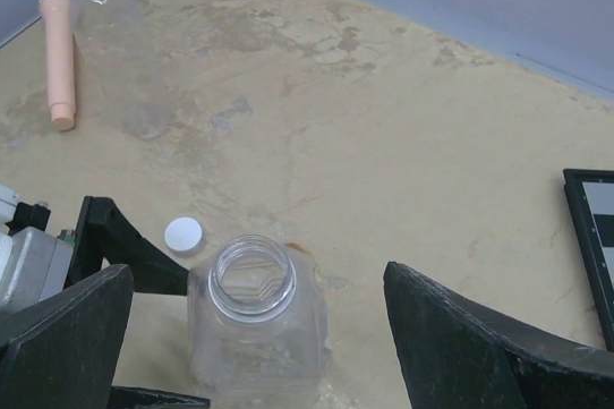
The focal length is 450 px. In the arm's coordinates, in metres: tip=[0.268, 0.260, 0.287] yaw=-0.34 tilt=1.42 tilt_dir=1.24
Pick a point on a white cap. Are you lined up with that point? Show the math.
White cap: pixel (185, 232)
Where the gripper would land if lowered straight down: (284, 404)
Offset right in the image ≈ -0.095 m
Offset up in the image ≈ 0.161 m
Image right, in the arm's axes = (cos(yaw), sin(yaw)) = (cos(-0.34), sin(-0.34)) = (0.943, -0.333)
Image up, in the arm's axes = (-sin(yaw), cos(yaw)) = (0.333, 0.943)
Move = offset right × image right + offset up × image up = -0.095 × (0.943, -0.333) + 0.161 × (0.333, 0.943) = (-0.036, 0.183) m
Goal = tip + move = (0.268, 0.260) + (-0.036, 0.183) = (0.232, 0.443) m
Length of the move = √((-0.036)² + 0.183²) = 0.187 m
Lined up (within 0.02 m)? 0.187 ≥ 0.02, so no
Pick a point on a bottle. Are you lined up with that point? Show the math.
Bottle: pixel (113, 40)
Where the gripper would land if lowered straight down: (284, 404)
Offset right in the image ≈ -0.146 m
Offset up in the image ≈ 0.296 m
Image right, in the arm's axes = (cos(yaw), sin(yaw)) = (cos(-0.34), sin(-0.34)) = (0.943, -0.333)
Image up, in the arm's axes = (-sin(yaw), cos(yaw)) = (0.333, 0.943)
Move = offset right × image right + offset up × image up = -0.146 × (0.943, -0.333) + 0.296 × (0.333, 0.943) = (-0.039, 0.328) m
Goal = tip + move = (0.268, 0.260) + (-0.039, 0.328) = (0.229, 0.588) m
Length of the move = √((-0.039)² + 0.328²) = 0.330 m
Lined up (within 0.02 m)? 0.330 ≥ 0.02, so no
